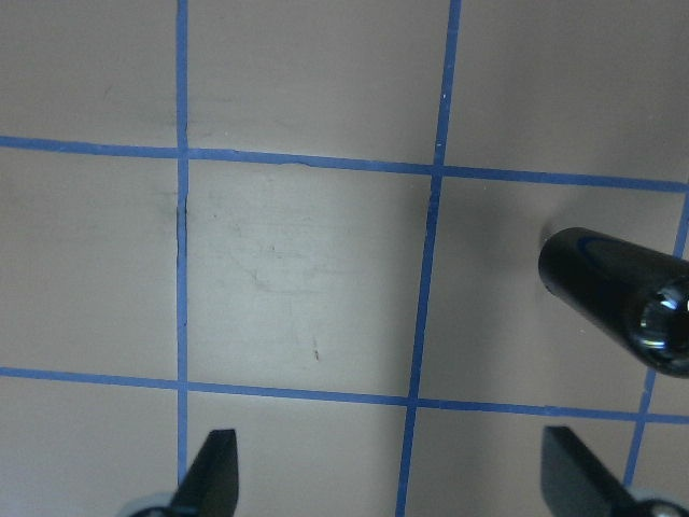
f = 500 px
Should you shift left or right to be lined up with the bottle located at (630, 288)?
right
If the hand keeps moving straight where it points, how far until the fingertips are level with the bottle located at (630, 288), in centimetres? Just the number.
15.6
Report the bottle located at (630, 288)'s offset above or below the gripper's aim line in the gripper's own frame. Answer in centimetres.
up 2.4
